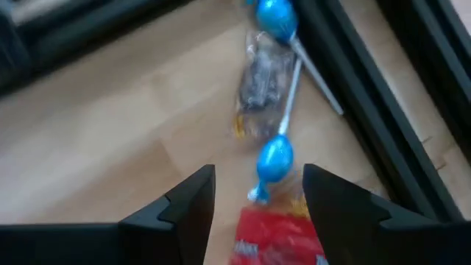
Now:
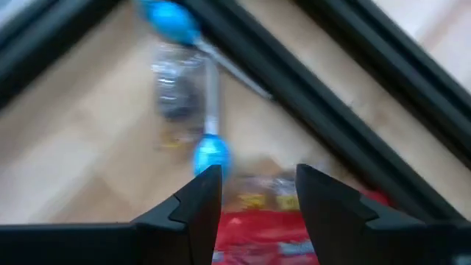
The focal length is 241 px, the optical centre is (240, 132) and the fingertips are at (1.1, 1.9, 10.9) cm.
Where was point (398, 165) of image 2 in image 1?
[450, 210]
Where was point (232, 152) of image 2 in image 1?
[293, 157]
